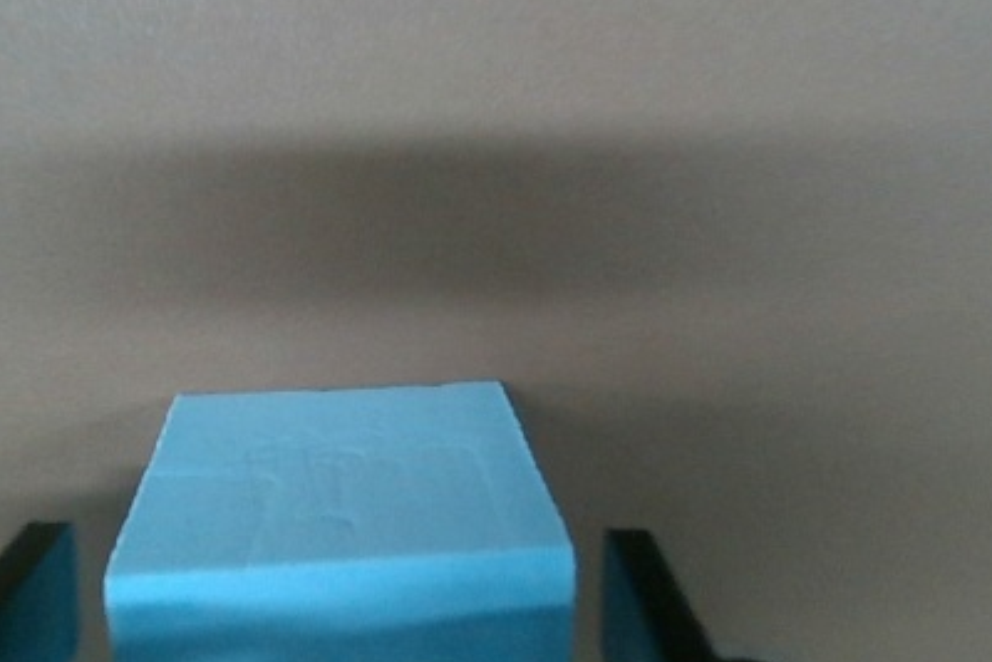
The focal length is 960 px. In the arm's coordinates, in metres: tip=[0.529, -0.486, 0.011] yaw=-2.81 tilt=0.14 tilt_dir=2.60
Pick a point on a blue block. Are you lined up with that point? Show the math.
Blue block: at (341, 586)
Where the gripper would land: (341, 552)
Offset right in the picture ≈ 0.000 m
Offset up in the picture ≈ 0.018 m (measured parallel to the ground, though from here the point appears below the landing spot)
Picture right, in the arm's axes = (cos(yaw), sin(yaw)) = (cos(-2.81), sin(-2.81)) = (-0.946, -0.326)
Picture up, in the arm's axes = (-sin(yaw), cos(yaw)) = (0.326, -0.946)
Move = offset right × picture right + offset up × picture up = 0.000 × (-0.946, -0.326) + 0.018 × (0.326, -0.946) = (0.006, -0.017) m
Target = tip + move = (0.529, -0.486) + (0.006, -0.017) = (0.535, -0.503) m
Distance to move = √(0.006² + (-0.017)²) = 0.018 m
Lined up (within 0.02 m)? 0.018 < 0.02, so yes
